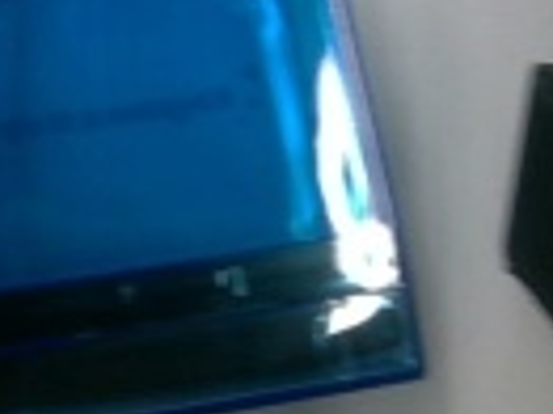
The point at (120, 52) — depth? In millimeters, please. Leave out the unit.
108
what depth is the point at (487, 331) at
In millimeters, please. Leave out the unit.
124
What's the camera depth reading for the point at (40, 331)? In millimeters, please. Leave out the unit.
103
Distance from camera to the point at (111, 6): does it exceed 180 mm?
Nope.
Distance from camera: which is greater, the point at (483, 259) or the point at (78, 356)?
point at (483, 259)
